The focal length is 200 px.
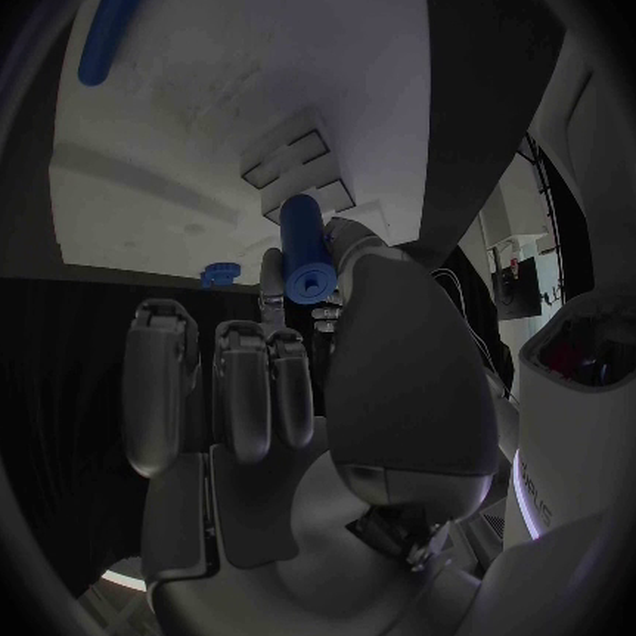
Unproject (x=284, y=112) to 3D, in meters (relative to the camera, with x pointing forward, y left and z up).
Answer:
(0.083, 0.017, 0.088)

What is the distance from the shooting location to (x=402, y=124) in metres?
0.10

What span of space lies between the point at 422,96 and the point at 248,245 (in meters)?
0.23

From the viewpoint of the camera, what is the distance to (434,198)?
180 millimetres

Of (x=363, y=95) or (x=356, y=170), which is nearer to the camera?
(x=363, y=95)

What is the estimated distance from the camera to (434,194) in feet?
0.57

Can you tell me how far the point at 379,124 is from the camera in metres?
0.10

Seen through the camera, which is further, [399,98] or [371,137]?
[371,137]

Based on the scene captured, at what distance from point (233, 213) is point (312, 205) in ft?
0.27

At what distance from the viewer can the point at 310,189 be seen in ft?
0.41

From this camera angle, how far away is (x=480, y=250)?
1.12 metres

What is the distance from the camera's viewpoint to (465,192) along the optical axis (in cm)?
17.0

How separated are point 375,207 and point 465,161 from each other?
0.311 ft

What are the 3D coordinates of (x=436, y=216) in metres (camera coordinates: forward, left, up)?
(0.223, -0.158, 0.106)

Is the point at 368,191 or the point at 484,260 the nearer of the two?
the point at 368,191

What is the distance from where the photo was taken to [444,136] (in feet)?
0.33

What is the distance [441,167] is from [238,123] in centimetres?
16.1

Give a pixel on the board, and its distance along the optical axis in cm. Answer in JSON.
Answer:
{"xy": [257, 83], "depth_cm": 6.4}
